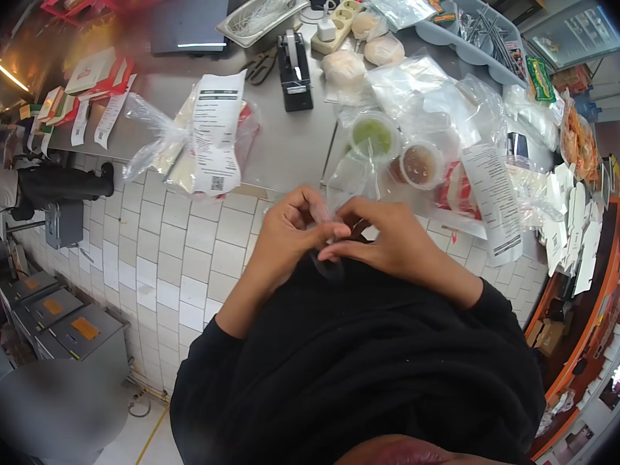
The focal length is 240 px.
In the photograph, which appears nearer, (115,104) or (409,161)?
(409,161)

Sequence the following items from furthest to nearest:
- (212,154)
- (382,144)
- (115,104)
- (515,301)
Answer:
1. (515,301)
2. (115,104)
3. (382,144)
4. (212,154)

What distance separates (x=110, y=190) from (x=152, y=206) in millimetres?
475

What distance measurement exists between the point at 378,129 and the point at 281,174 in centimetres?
21.5

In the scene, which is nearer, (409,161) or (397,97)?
(409,161)

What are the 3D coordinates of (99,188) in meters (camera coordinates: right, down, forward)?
(-1.671, -0.337, 1.317)

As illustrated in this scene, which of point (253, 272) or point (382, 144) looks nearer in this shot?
point (253, 272)

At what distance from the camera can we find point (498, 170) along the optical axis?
0.301m

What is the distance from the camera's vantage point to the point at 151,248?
1405 millimetres

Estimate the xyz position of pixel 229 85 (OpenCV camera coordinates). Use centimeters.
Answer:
(-13.1, -24.0, 32.1)

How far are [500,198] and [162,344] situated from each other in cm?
222.1

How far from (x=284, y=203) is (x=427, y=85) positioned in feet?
1.497

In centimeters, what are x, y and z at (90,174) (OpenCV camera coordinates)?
(-182.9, -47.3, 130.2)

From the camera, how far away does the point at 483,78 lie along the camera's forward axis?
1.442ft

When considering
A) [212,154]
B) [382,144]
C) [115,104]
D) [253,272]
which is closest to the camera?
[253,272]

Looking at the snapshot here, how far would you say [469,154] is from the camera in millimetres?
352

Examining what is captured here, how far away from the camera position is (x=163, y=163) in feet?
1.142

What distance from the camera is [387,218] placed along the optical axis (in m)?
0.225

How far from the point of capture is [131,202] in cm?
134.5

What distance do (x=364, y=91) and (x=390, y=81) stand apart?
2.63 inches

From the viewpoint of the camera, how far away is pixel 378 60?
0.408 m

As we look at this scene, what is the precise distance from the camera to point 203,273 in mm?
1424

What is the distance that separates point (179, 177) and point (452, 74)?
0.680 m
